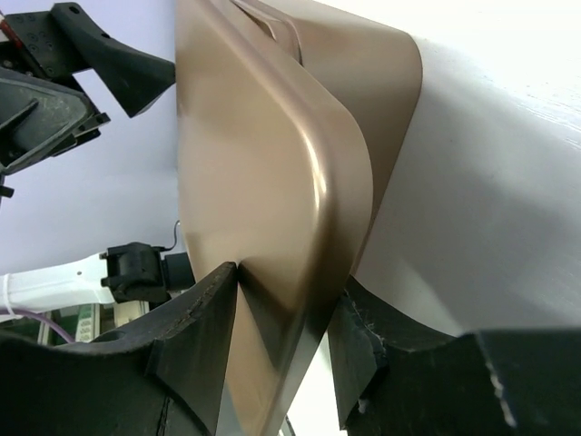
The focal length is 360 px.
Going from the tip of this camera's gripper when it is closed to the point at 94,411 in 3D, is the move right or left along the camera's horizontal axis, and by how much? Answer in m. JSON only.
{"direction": "left", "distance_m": 0.021}

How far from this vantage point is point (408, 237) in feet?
0.502

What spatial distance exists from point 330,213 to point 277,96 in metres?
0.038

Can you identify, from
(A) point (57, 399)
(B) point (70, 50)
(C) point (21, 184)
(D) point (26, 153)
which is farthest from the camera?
(C) point (21, 184)

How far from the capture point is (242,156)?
132 mm

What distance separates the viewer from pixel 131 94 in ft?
1.021

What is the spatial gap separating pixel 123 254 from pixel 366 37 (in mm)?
514

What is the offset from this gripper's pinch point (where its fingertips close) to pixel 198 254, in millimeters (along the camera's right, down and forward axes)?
(-59, 4, 98)

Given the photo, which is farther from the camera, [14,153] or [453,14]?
[14,153]

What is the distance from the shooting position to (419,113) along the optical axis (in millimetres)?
139

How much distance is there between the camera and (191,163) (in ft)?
0.768

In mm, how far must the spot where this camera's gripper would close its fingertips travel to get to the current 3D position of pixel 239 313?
32

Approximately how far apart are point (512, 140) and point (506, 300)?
1.96 inches

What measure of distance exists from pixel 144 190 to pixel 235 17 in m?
0.727

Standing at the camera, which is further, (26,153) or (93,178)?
(93,178)

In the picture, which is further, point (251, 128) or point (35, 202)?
point (35, 202)

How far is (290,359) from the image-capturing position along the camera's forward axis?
0.380 ft

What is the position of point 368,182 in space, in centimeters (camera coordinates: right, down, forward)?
(1.9, -1.0, 8.9)

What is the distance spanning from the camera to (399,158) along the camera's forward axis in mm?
153

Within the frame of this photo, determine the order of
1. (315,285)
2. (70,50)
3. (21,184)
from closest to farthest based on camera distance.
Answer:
(315,285), (70,50), (21,184)

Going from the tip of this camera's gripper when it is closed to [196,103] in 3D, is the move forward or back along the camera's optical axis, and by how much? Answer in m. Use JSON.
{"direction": "forward", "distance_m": 0.049}

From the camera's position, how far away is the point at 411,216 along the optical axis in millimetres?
149

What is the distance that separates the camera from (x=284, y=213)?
10.3cm

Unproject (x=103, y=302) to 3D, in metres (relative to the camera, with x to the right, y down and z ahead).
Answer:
(-0.286, 0.123, 0.537)

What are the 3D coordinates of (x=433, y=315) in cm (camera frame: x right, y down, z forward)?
(5.7, 3.8, 14.3)

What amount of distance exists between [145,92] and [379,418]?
31.7 centimetres

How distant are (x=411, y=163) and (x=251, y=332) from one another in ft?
0.315
